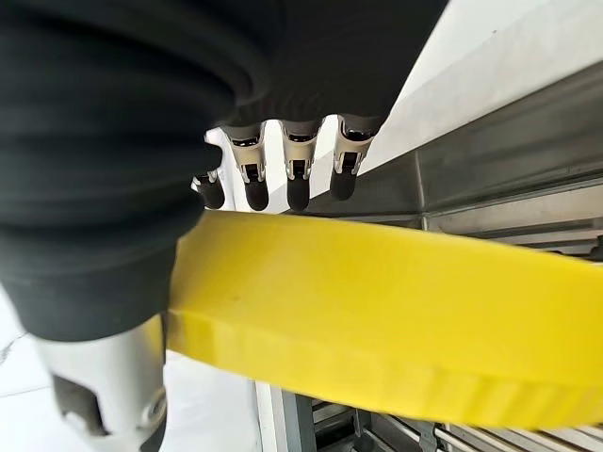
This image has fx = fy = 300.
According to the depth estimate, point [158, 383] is 8.5 cm from the camera.
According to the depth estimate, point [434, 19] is 6.1 cm from the camera.
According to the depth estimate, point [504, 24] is 12.3 cm from the camera.
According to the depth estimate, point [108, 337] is 6.5 cm from the camera.
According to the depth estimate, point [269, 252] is 9.1 cm from the camera.
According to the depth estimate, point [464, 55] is 14.0 cm from the camera.
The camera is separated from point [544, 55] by 10.5 cm.
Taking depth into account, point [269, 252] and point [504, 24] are 13.9 cm apart.
